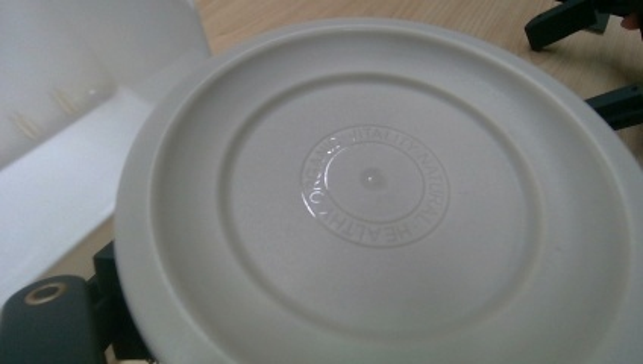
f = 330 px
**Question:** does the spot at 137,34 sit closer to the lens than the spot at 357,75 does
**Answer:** No.

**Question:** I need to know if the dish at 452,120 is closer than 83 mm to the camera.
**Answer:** No.

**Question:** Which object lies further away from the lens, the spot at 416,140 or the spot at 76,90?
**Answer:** spot at 76,90

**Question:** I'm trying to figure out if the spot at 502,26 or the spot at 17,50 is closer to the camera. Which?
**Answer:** spot at 17,50

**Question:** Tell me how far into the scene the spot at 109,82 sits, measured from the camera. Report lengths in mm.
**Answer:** 217

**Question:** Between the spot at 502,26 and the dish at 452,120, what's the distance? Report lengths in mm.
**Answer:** 236

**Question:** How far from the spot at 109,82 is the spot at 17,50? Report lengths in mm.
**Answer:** 46

